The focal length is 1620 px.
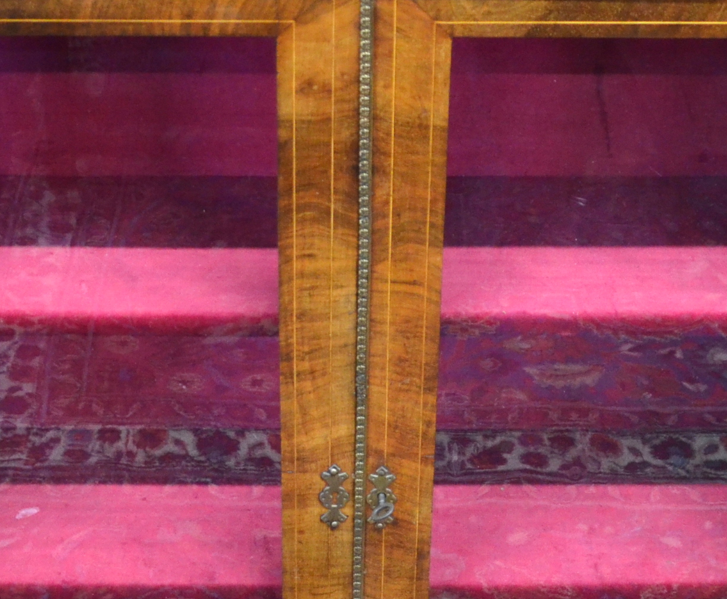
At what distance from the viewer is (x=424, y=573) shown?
5.66 ft

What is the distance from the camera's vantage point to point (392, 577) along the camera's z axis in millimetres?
1719

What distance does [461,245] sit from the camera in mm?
1560

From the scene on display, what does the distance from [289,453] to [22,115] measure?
1.42 feet

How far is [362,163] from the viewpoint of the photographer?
1.49 meters

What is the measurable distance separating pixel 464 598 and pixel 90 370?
0.48 m

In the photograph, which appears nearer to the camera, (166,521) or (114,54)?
(114,54)

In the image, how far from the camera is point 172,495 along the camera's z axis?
5.72ft

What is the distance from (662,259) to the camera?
161 centimetres

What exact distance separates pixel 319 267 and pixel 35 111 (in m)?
0.30

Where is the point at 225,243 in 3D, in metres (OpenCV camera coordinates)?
(-0.14, -0.06, 1.58)

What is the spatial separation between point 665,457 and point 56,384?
0.65 meters

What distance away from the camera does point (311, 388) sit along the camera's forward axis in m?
1.61

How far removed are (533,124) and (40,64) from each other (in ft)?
1.50

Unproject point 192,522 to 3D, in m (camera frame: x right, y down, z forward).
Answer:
(-0.19, 0.24, 1.76)

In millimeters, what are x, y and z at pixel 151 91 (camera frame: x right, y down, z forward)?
(-195, -191, 1487)

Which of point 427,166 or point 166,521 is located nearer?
point 427,166

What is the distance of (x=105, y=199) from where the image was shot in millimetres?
1573

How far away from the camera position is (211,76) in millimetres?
1470

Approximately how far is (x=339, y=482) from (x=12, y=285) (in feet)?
1.27
